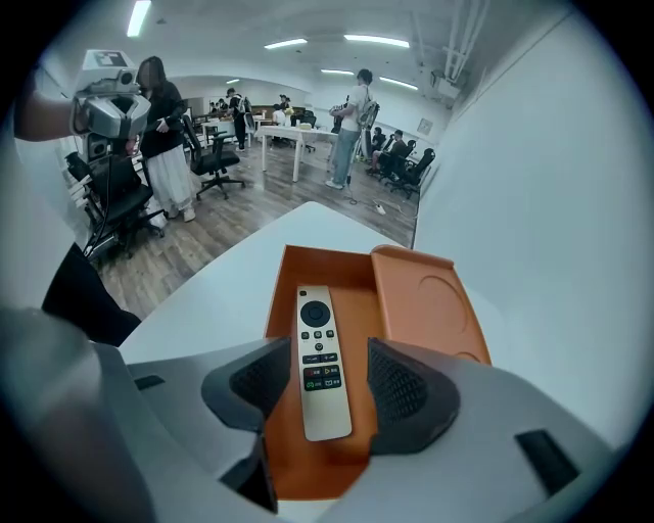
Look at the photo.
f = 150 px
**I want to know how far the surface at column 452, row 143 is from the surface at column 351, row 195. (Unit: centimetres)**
206.8 centimetres.

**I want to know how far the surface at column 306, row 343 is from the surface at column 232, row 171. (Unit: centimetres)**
308.8 centimetres.

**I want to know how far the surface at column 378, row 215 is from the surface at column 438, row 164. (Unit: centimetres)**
183.8 centimetres.

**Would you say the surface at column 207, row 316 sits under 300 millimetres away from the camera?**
Yep.

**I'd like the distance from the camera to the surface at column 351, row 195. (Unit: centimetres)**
230.8 centimetres.

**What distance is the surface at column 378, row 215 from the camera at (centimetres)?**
208.7 centimetres.

